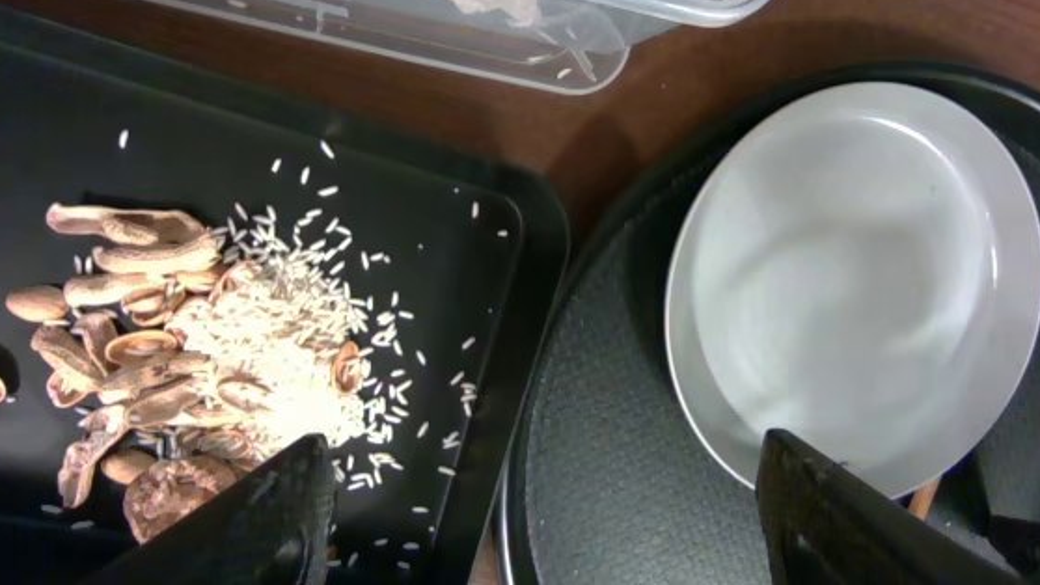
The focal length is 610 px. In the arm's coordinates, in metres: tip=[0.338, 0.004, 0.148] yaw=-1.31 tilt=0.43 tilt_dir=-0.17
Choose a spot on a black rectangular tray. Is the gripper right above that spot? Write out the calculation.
Black rectangular tray: at (476, 250)
Spot straight below the gripper: (475, 307)
Gap right in the picture ≈ 0.000 m
Gap up in the picture ≈ 0.023 m
Picture right, in the arm's axes = (cos(yaw), sin(yaw)) = (cos(-1.31), sin(-1.31)) = (0.258, -0.966)
Picture up, in the arm's axes = (-sin(yaw), cos(yaw)) = (0.966, 0.258)
Move = gap right × picture right + gap up × picture up = 0.000 × (0.258, -0.966) + 0.023 × (0.966, 0.258) = (0.022, 0.006) m
Target = tip + move = (0.338, 0.004) + (0.022, 0.006) = (0.360, 0.010) m
Distance to move = √(0.022² + 0.006²) = 0.023 m
Lined up (within 0.02 m)? 0.023 ≥ 0.02, so no
